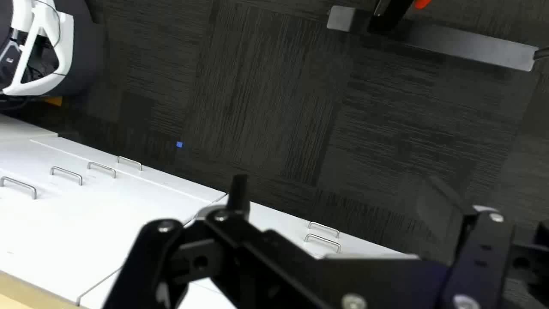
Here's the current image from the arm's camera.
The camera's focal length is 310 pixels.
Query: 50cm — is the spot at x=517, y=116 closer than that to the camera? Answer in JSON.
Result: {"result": false}
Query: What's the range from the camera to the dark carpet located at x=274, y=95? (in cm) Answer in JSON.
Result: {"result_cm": 122}
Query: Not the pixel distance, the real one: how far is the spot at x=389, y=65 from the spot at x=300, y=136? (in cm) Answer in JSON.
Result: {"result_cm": 41}
